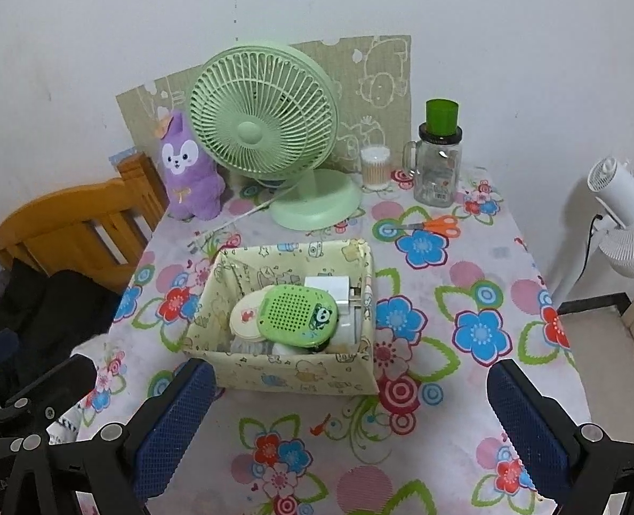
Question: At what distance from the camera does the spot at pixel (186, 378) appear? Answer in cm.
Answer: 9.6 centimetres.

Question: Who's closer to the camera, the spot at pixel (599, 344) or the spot at pixel (171, 483)?
Answer: The spot at pixel (171, 483).

Question: Of the two, the spot at pixel (285, 267) and the spot at pixel (432, 483), which is closest to the camera?
Answer: The spot at pixel (432, 483).

Question: What is the distance between the camera and the spot at pixel (486, 480)? Answer in cm.
Answer: 25.2 centimetres.

Question: Depth to the spot at pixel (414, 223), please. Answer in cm.
Answer: 53.6 centimetres.

